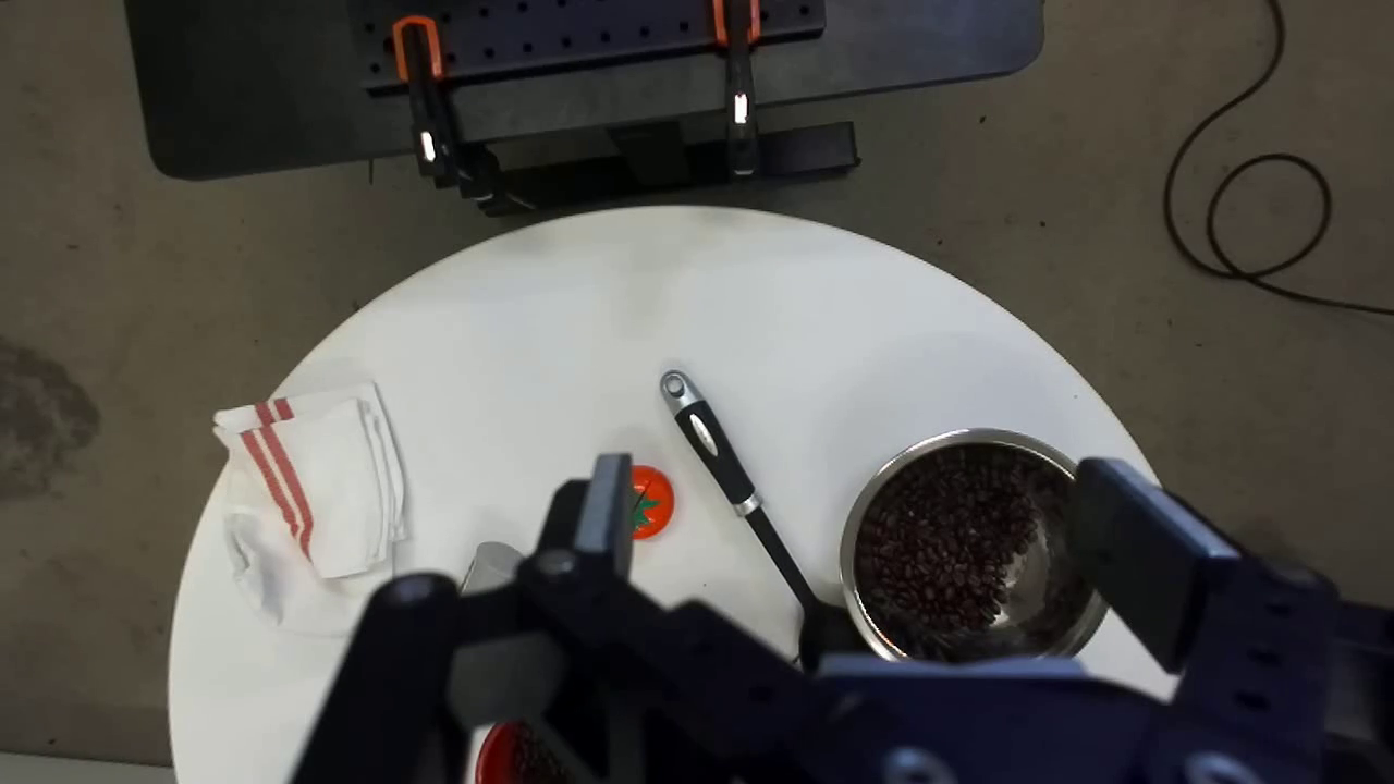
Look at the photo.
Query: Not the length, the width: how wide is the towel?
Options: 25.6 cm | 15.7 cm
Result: 15.7 cm
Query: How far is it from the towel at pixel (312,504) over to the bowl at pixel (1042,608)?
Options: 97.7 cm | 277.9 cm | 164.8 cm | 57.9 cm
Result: 57.9 cm
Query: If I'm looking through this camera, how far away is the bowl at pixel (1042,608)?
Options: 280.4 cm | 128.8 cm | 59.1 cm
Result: 59.1 cm
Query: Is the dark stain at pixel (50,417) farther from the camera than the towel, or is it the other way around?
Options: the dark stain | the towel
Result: the dark stain
